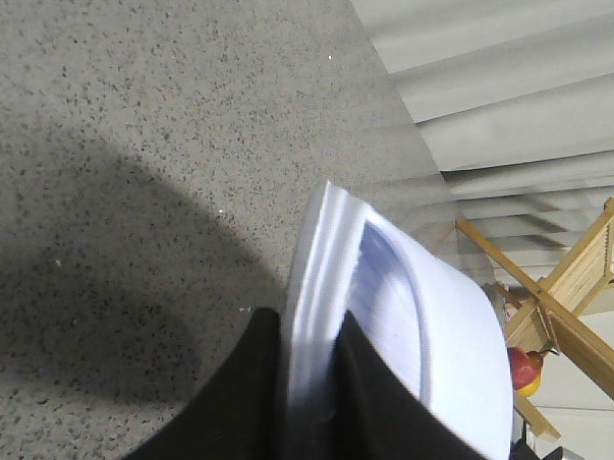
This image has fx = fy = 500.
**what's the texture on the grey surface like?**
It's covered in fine dark and light speckles.

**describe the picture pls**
A tilted close-up of a smooth pale object and dark, out-of-focus shapes over a grey surface, with light ridged material and a wooden structure off to the right.

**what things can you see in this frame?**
A speckled grey surface, a pale bluish-white curved object with dark blurry parts by it, a ridged light panel, a wooden frame and something red and yellow.

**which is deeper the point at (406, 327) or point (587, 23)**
Point (587, 23)

